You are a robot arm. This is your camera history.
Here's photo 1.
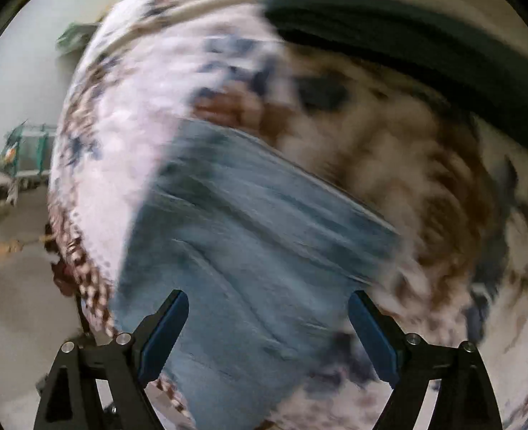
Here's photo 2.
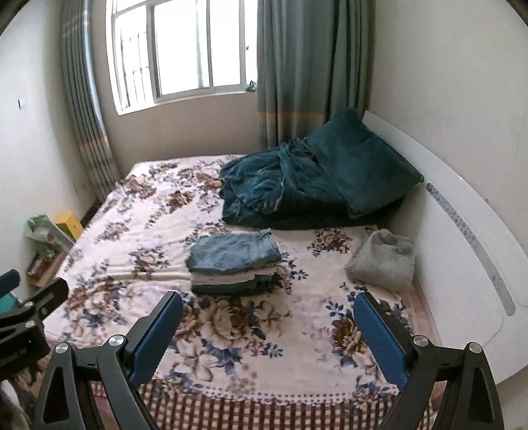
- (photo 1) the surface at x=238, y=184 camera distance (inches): 8
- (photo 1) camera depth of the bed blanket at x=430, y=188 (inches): 6
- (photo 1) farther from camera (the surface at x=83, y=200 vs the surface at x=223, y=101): surface at x=83, y=200
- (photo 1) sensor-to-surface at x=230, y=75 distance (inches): 9
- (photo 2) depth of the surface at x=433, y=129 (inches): 30
